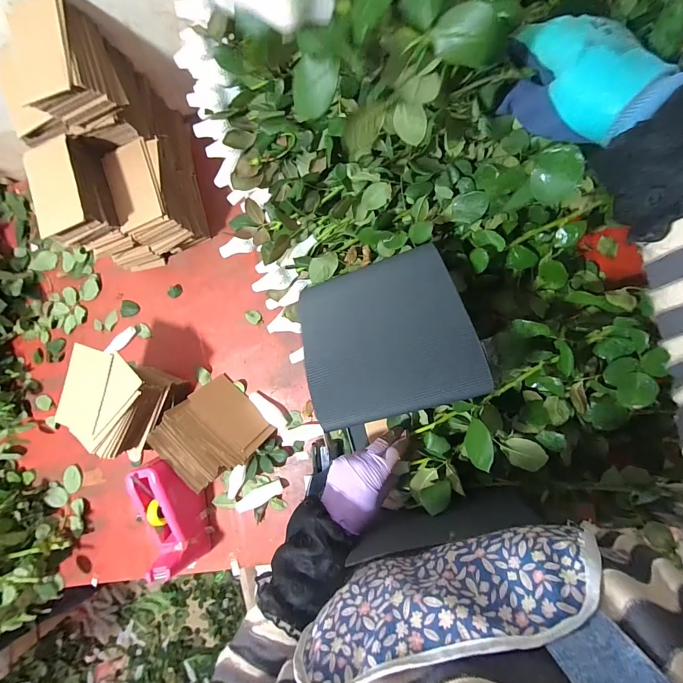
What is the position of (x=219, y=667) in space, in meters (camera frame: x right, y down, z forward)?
(-0.131, 0.351, 0.349)

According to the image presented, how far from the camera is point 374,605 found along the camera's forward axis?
27.1 centimetres

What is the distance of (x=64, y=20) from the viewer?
44.4 cm

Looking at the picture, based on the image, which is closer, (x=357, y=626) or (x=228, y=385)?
(x=357, y=626)

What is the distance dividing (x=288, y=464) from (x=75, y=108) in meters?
0.65

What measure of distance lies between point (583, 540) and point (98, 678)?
2175mm

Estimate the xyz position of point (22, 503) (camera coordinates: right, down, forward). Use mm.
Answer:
(-644, 327, 652)

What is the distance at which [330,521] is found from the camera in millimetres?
382

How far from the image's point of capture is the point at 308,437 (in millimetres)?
600

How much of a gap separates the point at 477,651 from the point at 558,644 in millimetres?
48

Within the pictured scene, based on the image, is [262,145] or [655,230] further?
[262,145]

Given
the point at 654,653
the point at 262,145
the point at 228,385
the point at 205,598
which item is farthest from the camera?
the point at 205,598

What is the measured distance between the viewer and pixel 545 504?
450 mm

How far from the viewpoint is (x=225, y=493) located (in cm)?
62.0

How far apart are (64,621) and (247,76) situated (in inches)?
87.30

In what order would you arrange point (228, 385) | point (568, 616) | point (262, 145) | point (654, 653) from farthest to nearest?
point (228, 385)
point (262, 145)
point (568, 616)
point (654, 653)

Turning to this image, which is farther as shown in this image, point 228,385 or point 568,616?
point 228,385

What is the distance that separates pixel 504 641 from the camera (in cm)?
20.7

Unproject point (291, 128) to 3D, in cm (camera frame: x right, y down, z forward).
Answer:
(-8.0, -33.9, 51.5)

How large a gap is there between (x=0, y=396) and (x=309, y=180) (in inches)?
30.53

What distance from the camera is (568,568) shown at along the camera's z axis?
0.23m

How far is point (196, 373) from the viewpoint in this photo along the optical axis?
2.085 ft

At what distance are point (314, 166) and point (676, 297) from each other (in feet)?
1.63
